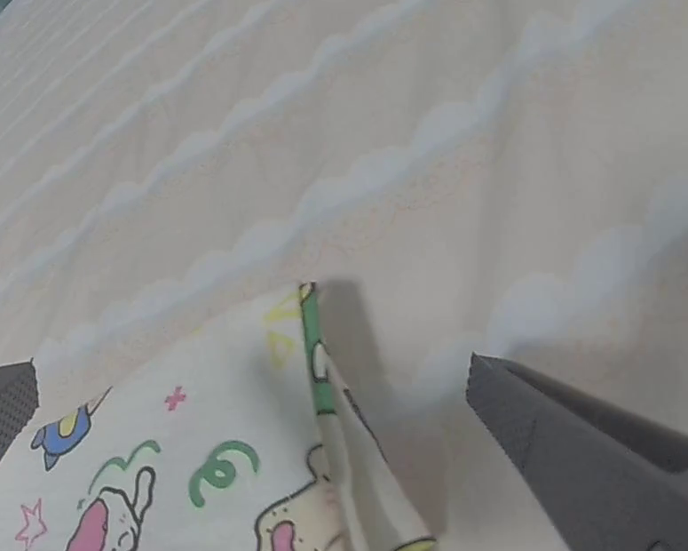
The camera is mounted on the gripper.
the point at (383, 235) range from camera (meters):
0.162
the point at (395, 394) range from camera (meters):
0.143
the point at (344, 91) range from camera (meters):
0.193
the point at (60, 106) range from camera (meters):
0.341
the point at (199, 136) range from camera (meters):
0.229
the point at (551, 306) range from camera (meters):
0.131
